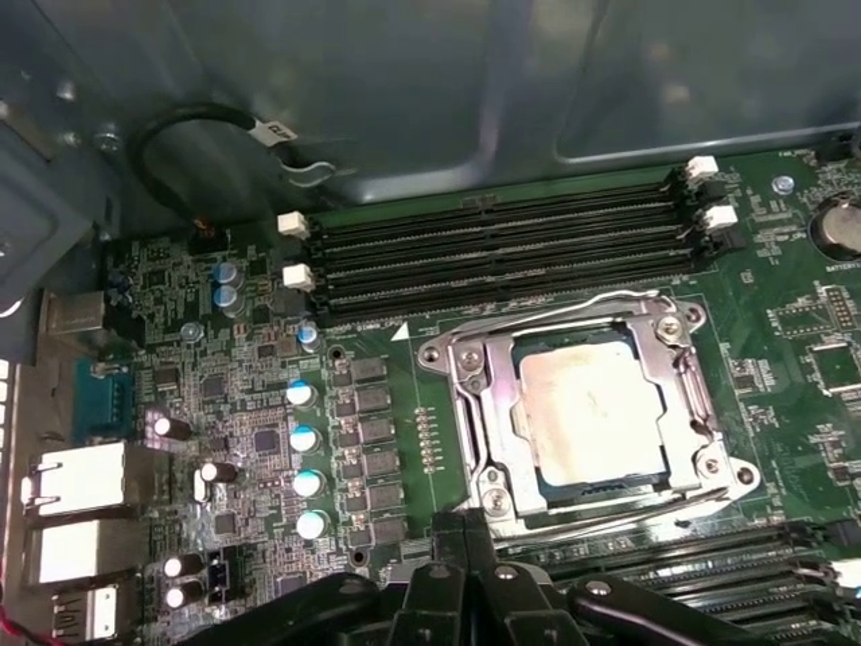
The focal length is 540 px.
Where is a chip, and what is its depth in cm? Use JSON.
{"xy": [384, 497], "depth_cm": 16.4}
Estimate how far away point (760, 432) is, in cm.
17.7
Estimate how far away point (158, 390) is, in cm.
18.1
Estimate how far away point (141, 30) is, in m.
0.125
